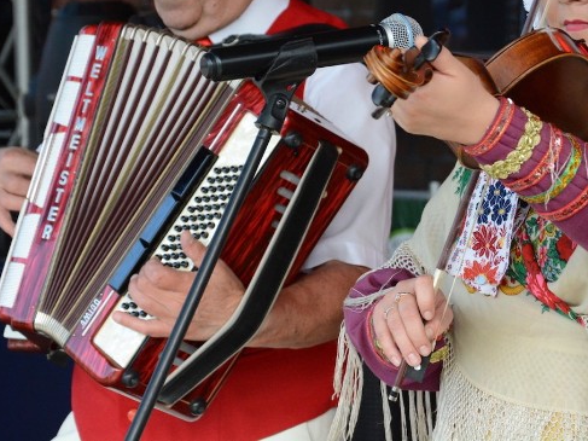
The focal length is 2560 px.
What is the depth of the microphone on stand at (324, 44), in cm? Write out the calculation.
Endpoints: (200, 68), (420, 27)
Real size: about 24.2 cm
Size in pixels = sqrt((420 - 200)^2 + (68 - 27)^2) = 224 px
Depth = focal length * real size / size in pixels = 2560 * 24.2 / 224 = 276.6 cm
